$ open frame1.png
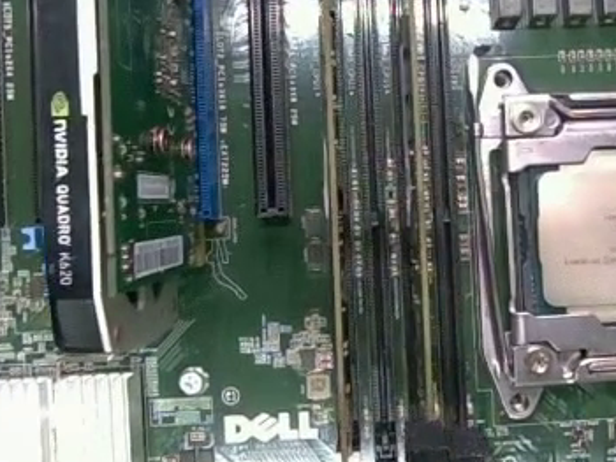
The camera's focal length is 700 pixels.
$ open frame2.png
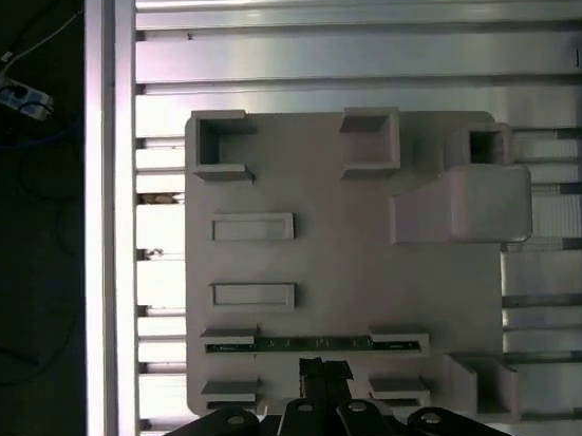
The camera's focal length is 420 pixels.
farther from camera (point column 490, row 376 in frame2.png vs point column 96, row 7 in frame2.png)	point column 96, row 7 in frame2.png
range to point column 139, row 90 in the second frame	305 millimetres
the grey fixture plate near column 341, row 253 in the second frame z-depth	287 millimetres
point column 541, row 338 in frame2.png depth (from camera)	289 millimetres
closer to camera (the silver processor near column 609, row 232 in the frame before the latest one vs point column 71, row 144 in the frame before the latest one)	point column 71, row 144 in the frame before the latest one
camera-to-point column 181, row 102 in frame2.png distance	301 millimetres
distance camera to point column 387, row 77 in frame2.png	298 millimetres
